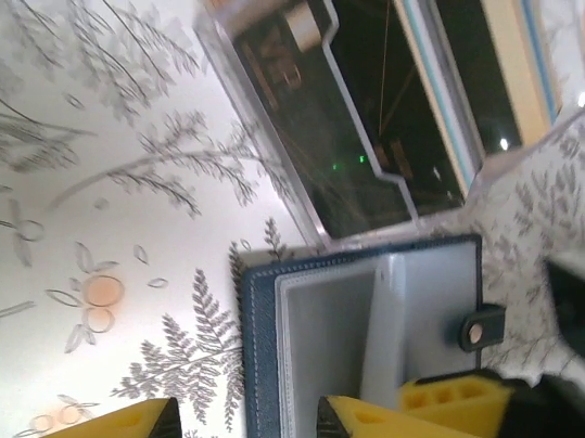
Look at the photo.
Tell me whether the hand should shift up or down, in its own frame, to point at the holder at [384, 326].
Down
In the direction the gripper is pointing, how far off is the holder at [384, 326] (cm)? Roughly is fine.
10 centimeters
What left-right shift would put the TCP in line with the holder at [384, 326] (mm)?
Right: 67 millimeters
